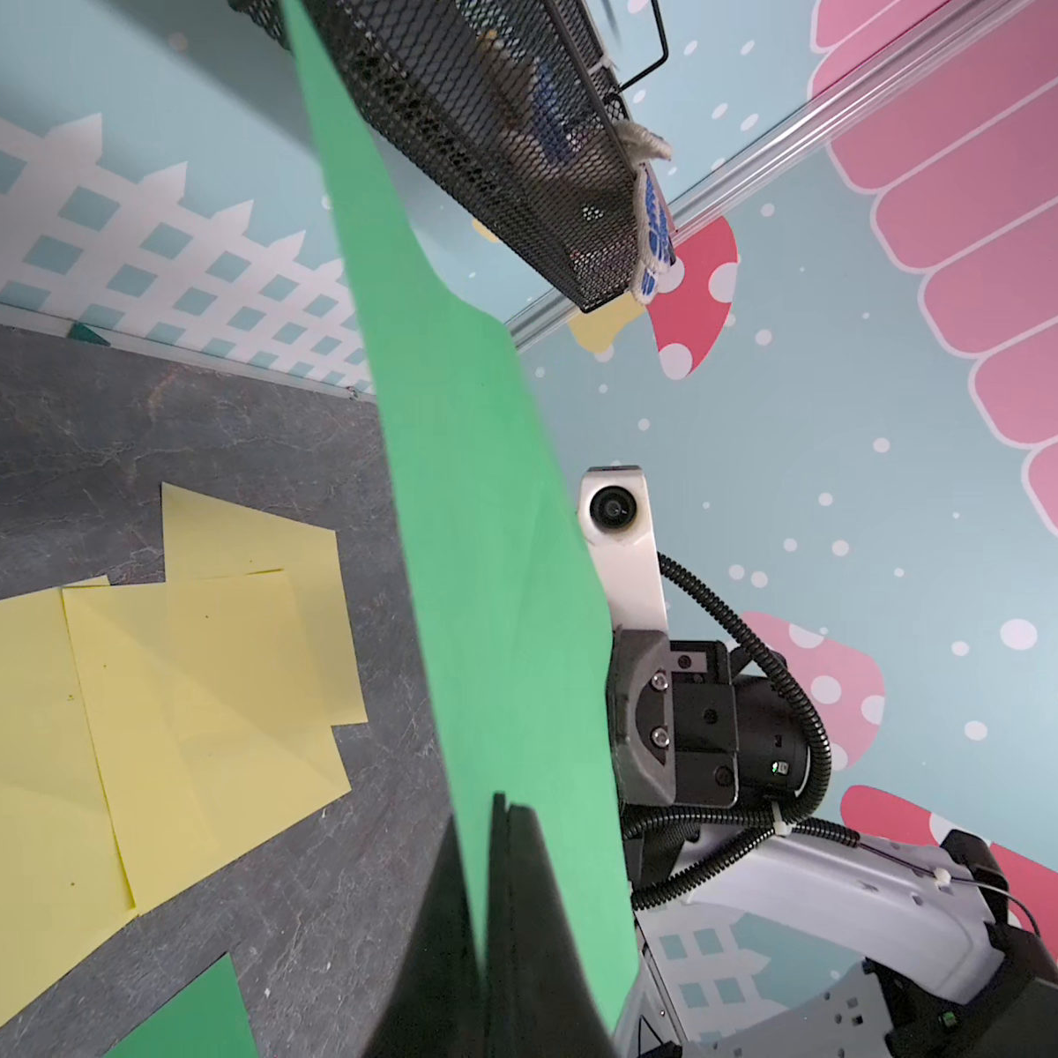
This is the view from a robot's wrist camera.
Q1. Which has the lower depth value, the yellow sheet near column 213, row 740 or the yellow paper near column 219, row 538?
A1. the yellow sheet

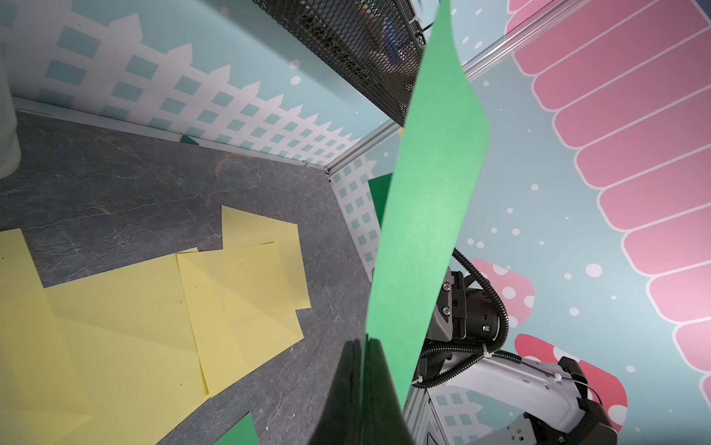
Q2. Which has the lower depth value, the yellow paper near column 240, row 306 or the green paper near column 245, row 428?
A2. the green paper

